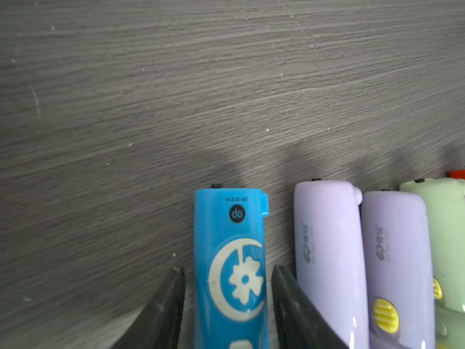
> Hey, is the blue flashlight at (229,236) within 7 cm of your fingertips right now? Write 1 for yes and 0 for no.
1
